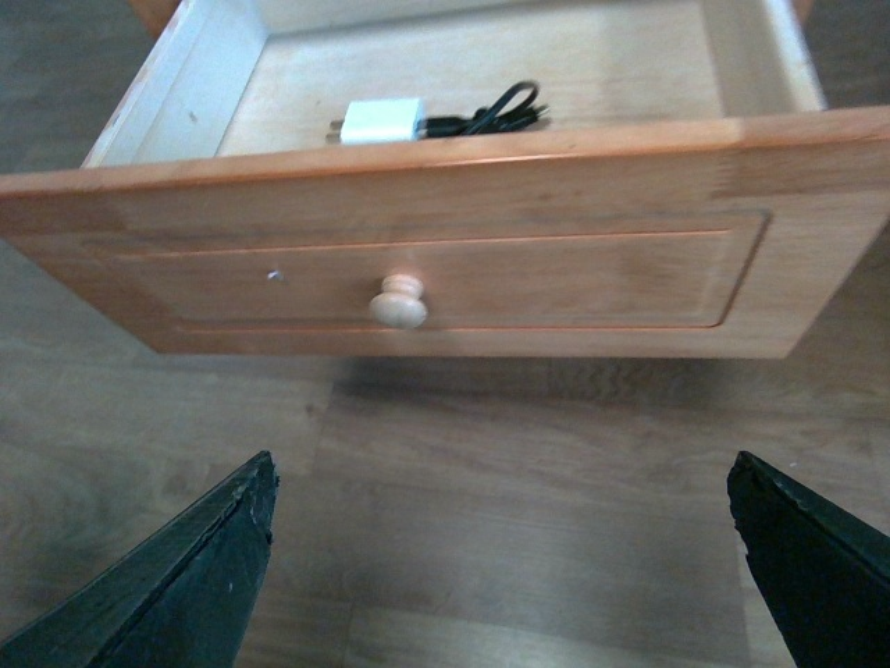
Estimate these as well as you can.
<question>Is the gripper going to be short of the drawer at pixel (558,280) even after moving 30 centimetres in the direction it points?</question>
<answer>No.</answer>
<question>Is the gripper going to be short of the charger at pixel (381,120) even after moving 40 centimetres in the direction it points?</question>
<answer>No.</answer>
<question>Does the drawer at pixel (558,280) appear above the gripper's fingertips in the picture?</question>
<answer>Yes.</answer>
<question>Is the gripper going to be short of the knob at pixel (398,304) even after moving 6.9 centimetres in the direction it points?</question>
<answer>Yes.</answer>
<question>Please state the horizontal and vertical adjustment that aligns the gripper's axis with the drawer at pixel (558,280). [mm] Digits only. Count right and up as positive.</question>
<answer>[40, -28]</answer>
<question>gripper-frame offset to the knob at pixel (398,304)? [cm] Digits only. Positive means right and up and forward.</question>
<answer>[-2.9, -3.8, 14.2]</answer>
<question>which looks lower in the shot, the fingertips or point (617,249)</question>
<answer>The fingertips.</answer>
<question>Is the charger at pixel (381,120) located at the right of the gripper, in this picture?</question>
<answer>No.</answer>
